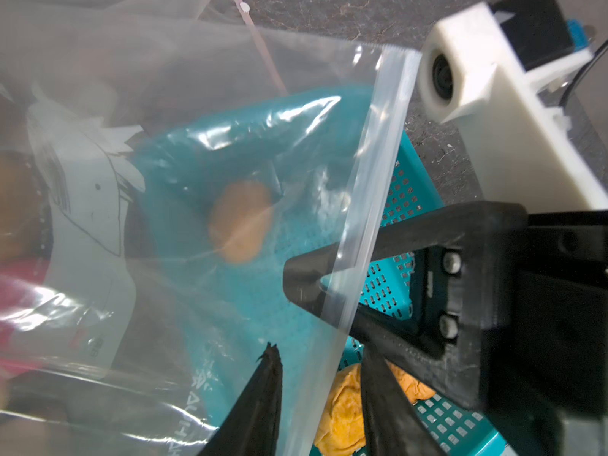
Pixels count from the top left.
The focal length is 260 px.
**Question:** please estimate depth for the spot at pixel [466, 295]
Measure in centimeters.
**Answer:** 8.2 centimeters

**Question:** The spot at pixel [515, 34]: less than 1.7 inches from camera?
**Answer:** no

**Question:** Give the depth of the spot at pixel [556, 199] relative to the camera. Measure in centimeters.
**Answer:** 8.7 centimeters

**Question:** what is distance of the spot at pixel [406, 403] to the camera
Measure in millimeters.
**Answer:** 62 millimeters

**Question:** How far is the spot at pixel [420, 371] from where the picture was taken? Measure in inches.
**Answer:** 3.5 inches

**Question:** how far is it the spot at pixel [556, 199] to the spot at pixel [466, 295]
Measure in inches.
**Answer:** 2.0 inches

